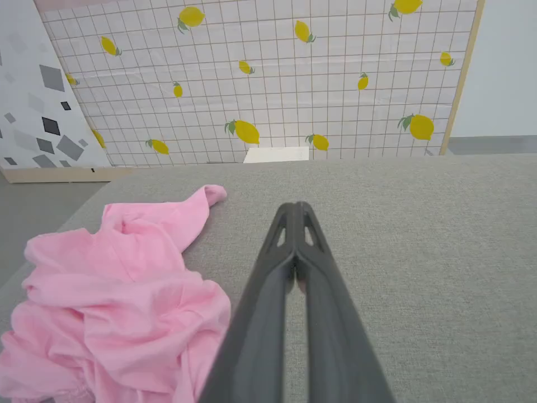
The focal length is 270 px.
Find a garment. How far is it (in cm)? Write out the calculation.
Position in the image: (121, 319)
Opposite edges: (27, 294), (225, 294)
Size in the image = 225 − 27 = 198 px
True size ≈ 14.4 cm
Distance from the camera = focal length × true size / size in the image = 270 × 14.4 / 198 = 19.6 cm
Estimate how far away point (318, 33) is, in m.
0.77
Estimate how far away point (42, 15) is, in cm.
77.8
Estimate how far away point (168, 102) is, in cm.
91.8
